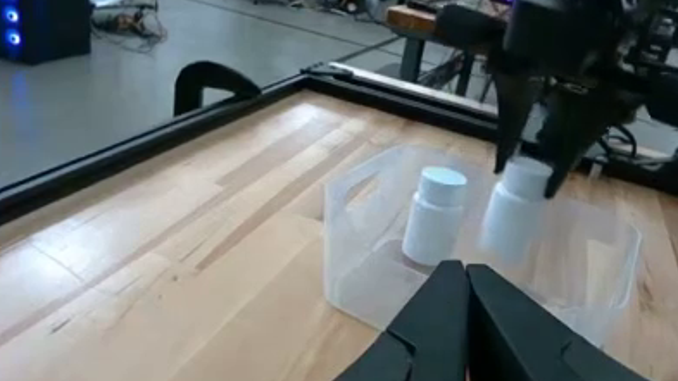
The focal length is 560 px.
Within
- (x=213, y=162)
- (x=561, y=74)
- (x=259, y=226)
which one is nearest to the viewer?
(x=561, y=74)

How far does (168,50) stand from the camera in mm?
4044

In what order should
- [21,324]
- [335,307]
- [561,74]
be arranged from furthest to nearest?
[335,307]
[21,324]
[561,74]

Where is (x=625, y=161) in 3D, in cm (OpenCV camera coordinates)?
(37.6, -3.9, 68.8)

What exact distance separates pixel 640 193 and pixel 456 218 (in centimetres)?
37.6

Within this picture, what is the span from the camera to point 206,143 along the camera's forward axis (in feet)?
2.01

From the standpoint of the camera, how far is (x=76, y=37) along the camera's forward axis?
357.7 cm

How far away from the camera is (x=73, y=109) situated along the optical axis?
2.91 m

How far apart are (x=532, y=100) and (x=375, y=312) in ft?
0.59

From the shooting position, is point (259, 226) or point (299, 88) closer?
point (259, 226)

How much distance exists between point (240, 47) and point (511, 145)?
4.21 metres

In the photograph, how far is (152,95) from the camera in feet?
10.61

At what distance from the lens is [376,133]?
2.353 ft

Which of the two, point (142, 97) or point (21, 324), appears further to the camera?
point (142, 97)

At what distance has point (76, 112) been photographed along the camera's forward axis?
2867 millimetres

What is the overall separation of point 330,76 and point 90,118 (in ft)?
7.58

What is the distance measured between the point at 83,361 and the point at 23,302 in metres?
0.07

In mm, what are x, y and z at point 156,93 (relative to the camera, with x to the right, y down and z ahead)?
(-995, -535, 3270)

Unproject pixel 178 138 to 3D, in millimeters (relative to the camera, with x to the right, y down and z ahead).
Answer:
(-160, -53, 599)

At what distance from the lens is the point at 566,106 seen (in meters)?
0.34

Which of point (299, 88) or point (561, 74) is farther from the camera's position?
point (299, 88)

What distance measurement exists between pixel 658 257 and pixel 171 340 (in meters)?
0.45

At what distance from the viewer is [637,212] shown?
605mm
